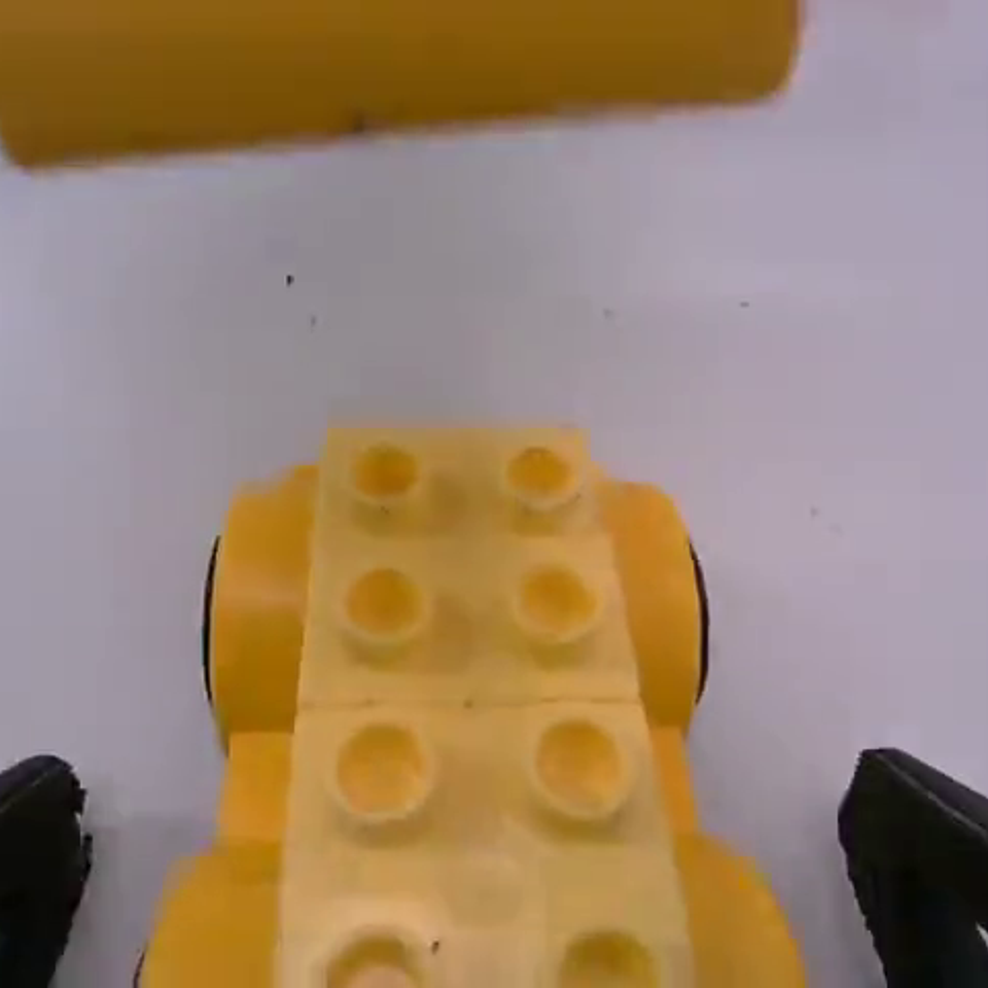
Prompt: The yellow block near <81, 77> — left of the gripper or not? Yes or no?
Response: Yes

